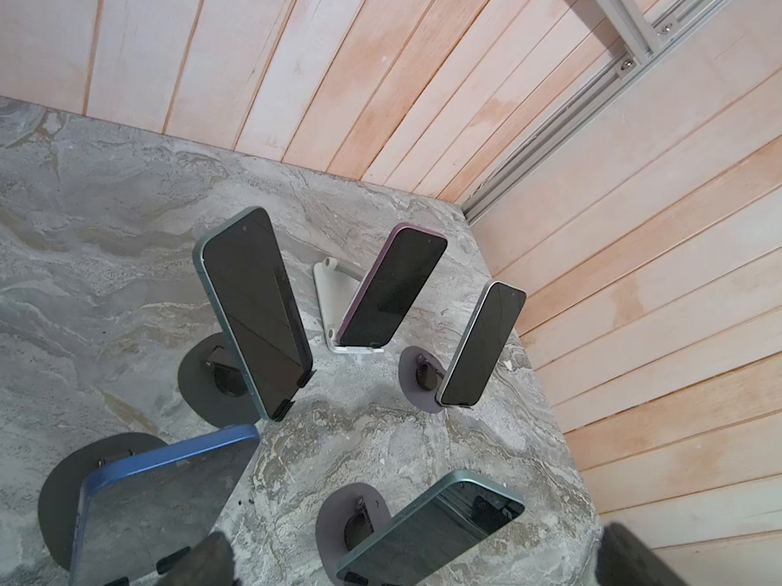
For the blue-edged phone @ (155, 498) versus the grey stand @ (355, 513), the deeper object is the grey stand.
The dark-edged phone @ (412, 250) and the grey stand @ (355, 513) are 24.2 cm apart.
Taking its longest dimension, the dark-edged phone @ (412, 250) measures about 14.5 cm.
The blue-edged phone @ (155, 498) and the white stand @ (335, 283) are 32.8 cm apart.
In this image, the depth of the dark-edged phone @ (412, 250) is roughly 40.8 cm.
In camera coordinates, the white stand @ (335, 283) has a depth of 49.3 cm.
